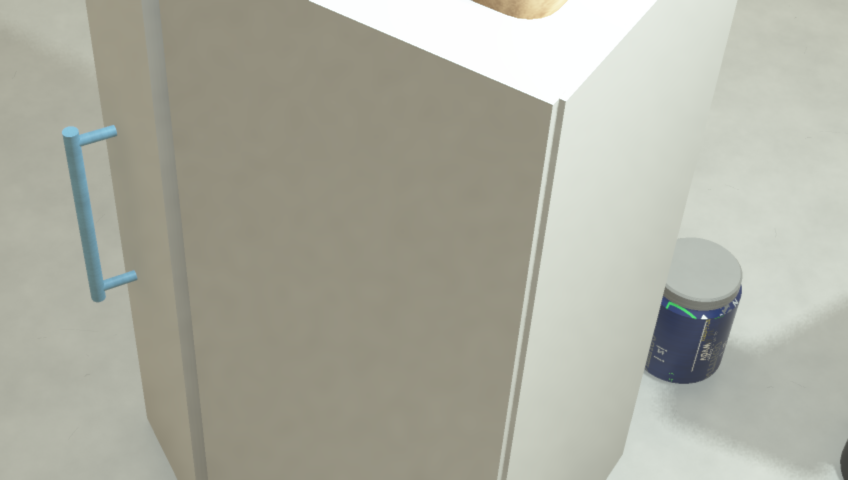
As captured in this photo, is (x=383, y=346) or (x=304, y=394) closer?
(x=383, y=346)

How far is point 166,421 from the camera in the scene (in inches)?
44.62

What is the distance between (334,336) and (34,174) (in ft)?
2.17

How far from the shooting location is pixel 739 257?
1.40 metres

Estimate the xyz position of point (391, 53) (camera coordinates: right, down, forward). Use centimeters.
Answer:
(-1.6, -9.3, 69.8)

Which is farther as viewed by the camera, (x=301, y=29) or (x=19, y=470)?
(x=19, y=470)

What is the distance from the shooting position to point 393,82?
0.71 m

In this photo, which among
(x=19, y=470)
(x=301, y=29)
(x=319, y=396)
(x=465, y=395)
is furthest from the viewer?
(x=19, y=470)

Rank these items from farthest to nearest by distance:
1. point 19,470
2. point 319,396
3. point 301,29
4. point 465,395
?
point 19,470 → point 319,396 → point 465,395 → point 301,29

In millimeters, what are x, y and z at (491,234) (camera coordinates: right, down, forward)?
(36, -3, 739)

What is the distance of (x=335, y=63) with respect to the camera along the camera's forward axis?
725mm

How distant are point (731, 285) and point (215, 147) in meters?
0.55

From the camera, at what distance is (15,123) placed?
58.46 inches

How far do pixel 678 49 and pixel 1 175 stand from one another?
2.789ft

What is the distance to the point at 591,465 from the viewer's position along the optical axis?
111.3cm

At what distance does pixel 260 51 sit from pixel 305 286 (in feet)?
0.56

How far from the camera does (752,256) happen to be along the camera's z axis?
140.0cm

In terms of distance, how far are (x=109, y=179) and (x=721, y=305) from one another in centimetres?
63.0

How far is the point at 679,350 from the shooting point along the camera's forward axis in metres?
1.24

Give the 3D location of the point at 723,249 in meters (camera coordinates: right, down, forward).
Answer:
(0.265, 0.008, 1.241)

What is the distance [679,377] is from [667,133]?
0.45 meters

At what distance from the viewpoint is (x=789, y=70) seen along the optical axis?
161.6 centimetres

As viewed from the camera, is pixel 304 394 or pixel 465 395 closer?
pixel 465 395
